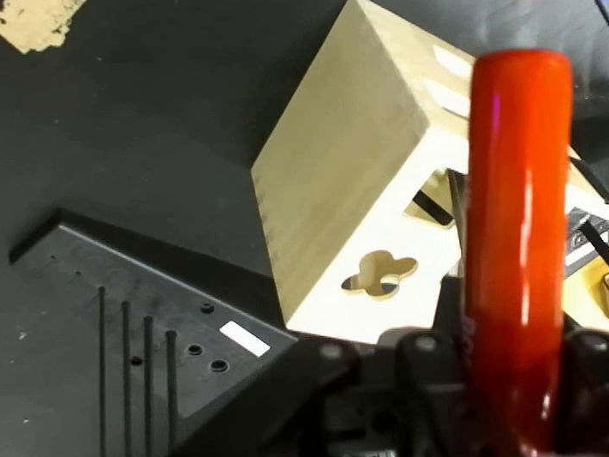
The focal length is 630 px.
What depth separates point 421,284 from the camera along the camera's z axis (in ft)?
1.167

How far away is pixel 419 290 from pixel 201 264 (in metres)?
0.190

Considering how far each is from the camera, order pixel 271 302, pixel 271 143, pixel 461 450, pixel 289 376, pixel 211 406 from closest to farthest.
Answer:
pixel 461 450 < pixel 289 376 < pixel 271 143 < pixel 271 302 < pixel 211 406

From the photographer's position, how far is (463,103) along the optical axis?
329 millimetres

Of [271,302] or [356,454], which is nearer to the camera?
[356,454]

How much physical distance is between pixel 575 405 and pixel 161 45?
0.321 m

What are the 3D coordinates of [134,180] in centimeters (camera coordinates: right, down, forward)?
(-11.2, -3.1, 43.2)

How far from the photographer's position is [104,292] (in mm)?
464

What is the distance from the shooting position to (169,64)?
1.248 ft

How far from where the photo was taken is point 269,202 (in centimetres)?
39.6

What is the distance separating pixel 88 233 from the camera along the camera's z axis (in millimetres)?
438

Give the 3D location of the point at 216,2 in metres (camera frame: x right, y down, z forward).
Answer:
(-0.048, -0.125, 0.360)

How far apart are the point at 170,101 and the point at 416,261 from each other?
0.588ft

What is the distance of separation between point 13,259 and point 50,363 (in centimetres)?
13.1

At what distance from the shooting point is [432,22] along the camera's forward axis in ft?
1.280

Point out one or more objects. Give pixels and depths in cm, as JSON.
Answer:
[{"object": "red-orange handle", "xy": [522, 219], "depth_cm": 11.6}]

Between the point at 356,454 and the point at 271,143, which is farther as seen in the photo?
the point at 271,143

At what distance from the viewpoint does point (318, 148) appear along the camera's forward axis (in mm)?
351
